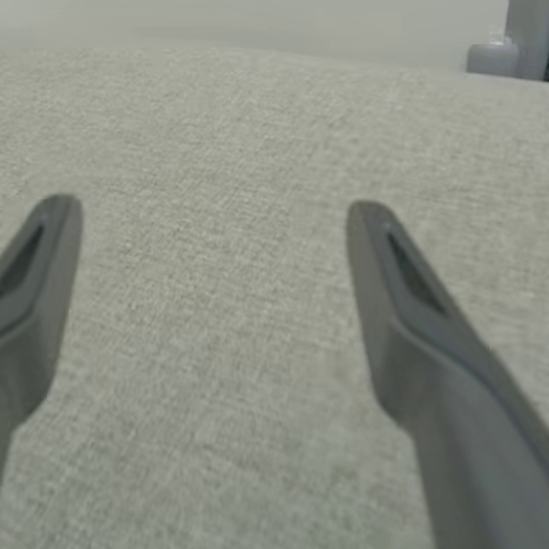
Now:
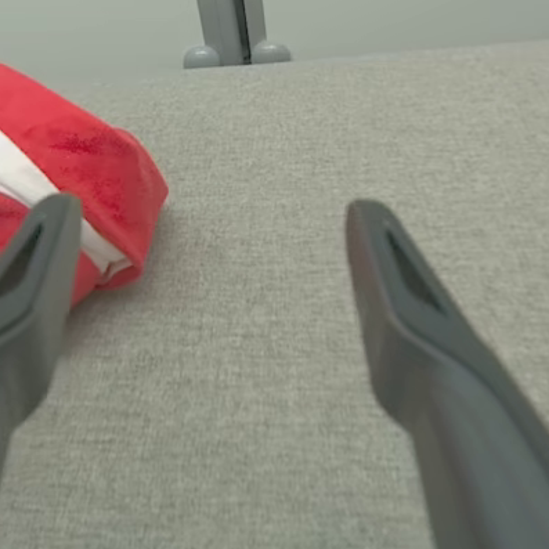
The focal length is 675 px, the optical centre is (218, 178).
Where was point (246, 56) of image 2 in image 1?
out of view
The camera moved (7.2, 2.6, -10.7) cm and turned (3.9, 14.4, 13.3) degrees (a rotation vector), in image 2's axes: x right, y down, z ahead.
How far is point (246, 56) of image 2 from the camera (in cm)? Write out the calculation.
In image 1: out of view, so can't triangulate
Depth ≈ 70.3 cm
